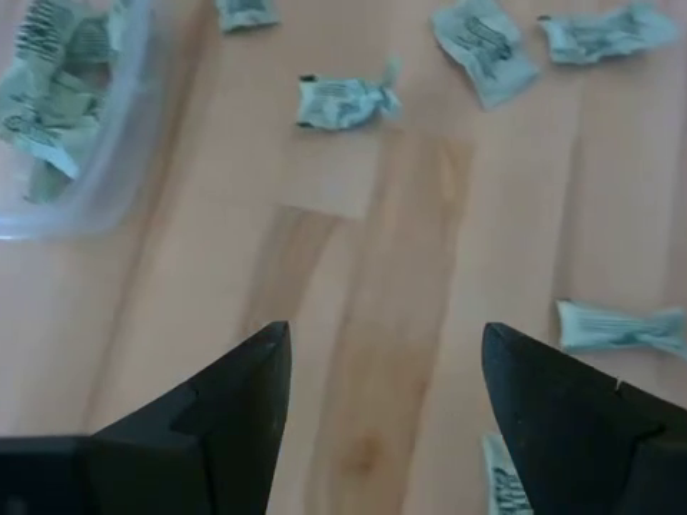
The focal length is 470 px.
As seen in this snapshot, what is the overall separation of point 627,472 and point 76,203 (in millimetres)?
186

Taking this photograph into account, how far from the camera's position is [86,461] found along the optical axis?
36 millimetres

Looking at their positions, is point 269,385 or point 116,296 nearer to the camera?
point 269,385

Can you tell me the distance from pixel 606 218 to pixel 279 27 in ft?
0.593

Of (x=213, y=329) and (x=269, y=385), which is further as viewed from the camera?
(x=213, y=329)

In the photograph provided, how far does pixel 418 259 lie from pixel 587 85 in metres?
0.117

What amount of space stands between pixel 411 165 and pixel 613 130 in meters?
0.095

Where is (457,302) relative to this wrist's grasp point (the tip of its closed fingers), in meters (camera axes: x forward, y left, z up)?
(0.092, -0.039, 0.000)

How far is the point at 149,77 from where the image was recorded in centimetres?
23.1

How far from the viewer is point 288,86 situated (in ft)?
0.743

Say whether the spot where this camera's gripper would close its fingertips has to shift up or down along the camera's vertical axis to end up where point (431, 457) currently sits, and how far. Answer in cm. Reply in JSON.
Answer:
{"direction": "down", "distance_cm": 6.2}

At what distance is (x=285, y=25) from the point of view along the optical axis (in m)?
0.234

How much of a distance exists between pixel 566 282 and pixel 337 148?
11.9cm

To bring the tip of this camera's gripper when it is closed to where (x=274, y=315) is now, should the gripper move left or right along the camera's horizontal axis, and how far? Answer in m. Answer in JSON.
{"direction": "left", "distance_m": 0.041}

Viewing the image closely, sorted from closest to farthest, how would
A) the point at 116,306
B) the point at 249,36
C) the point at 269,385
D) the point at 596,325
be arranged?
1. the point at 269,385
2. the point at 596,325
3. the point at 116,306
4. the point at 249,36

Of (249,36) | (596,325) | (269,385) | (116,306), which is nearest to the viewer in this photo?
(269,385)

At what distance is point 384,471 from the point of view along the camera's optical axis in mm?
189

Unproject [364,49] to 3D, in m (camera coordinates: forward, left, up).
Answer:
(0.228, -0.010, 0.102)

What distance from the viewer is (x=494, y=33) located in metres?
0.221

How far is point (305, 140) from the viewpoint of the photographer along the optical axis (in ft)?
0.722

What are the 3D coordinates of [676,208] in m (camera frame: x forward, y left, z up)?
(0.203, -0.148, 0.022)

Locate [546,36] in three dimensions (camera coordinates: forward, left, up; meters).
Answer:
(0.223, -0.098, 0.107)

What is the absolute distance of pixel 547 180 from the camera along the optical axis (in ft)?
0.687

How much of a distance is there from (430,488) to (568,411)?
13.5cm

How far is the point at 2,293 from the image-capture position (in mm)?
214

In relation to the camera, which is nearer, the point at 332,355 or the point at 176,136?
the point at 332,355

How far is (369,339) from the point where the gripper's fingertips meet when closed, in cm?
9.2
